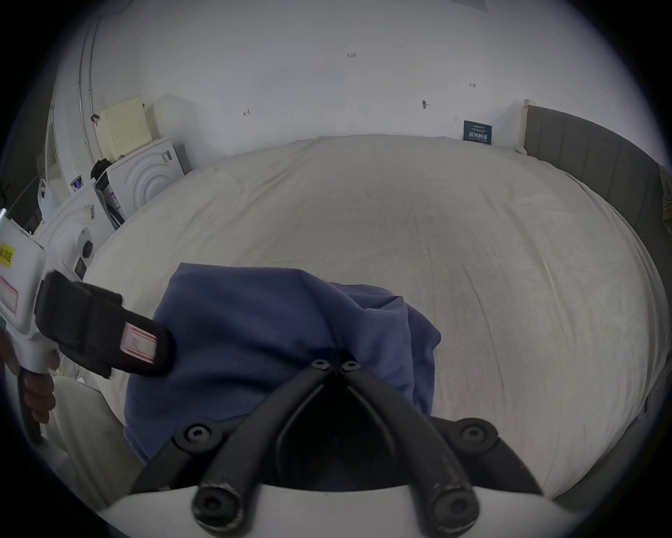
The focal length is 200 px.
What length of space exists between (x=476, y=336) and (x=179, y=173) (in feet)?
5.50

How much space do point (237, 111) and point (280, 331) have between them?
1.35m

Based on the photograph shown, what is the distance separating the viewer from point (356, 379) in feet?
0.26

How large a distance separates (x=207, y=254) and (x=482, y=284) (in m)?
0.33

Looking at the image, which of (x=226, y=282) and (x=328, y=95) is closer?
(x=226, y=282)

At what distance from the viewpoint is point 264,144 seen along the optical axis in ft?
3.29

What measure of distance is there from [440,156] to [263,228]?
49.4 centimetres

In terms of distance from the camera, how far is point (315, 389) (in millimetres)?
74

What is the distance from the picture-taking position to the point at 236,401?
0.10 meters

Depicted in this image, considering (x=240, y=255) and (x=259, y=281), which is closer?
(x=259, y=281)

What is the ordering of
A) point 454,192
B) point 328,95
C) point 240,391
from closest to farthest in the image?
1. point 240,391
2. point 454,192
3. point 328,95

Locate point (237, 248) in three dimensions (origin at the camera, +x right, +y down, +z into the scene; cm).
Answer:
(-12.7, -2.7, 23.6)

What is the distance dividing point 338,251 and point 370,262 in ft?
0.12

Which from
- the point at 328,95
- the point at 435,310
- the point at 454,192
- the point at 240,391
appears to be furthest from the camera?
the point at 328,95

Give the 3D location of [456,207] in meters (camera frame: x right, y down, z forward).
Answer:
(0.177, -0.091, 0.247)

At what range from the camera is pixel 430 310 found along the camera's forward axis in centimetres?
14.7

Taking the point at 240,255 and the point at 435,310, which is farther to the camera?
the point at 240,255

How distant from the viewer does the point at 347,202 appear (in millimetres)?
281

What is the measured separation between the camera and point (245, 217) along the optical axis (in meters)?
0.29

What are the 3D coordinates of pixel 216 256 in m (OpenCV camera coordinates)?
(-0.155, -0.016, 0.229)

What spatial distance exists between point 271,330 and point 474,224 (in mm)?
261

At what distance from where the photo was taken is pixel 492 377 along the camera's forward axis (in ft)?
0.32

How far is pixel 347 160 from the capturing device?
0.44 meters
